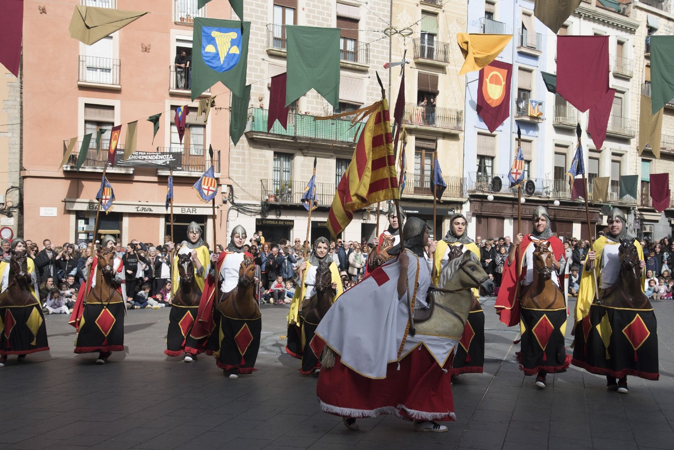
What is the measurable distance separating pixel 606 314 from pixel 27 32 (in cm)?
2348

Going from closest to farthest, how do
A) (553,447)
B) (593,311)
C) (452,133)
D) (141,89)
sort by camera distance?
(553,447) < (593,311) < (141,89) < (452,133)

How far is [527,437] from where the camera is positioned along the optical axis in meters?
6.12

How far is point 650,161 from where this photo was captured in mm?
40969

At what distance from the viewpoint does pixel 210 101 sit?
16375mm

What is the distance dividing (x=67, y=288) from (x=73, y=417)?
38.7 feet

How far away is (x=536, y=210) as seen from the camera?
30.0 feet

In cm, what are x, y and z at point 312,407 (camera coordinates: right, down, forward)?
(-26, 198, 731)

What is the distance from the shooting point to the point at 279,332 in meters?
13.5

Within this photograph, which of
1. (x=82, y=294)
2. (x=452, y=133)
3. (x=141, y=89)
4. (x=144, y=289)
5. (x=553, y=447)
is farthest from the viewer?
(x=452, y=133)

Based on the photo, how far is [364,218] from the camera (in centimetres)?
3156

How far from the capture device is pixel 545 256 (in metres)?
8.44

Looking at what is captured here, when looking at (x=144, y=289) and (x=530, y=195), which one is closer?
(x=144, y=289)

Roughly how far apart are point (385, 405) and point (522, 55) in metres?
32.6

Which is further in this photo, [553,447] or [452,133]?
[452,133]

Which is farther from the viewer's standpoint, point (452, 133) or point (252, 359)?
point (452, 133)

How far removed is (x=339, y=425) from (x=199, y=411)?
1555 mm

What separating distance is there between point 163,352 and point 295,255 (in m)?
10.2

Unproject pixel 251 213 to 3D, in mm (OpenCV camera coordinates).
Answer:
(-3607, -484, 28359)

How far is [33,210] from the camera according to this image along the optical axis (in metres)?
24.8

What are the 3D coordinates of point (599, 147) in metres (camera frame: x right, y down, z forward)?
(4.28, -1.26, 11.00)

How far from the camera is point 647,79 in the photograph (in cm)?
4016

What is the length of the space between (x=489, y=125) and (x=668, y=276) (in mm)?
14214
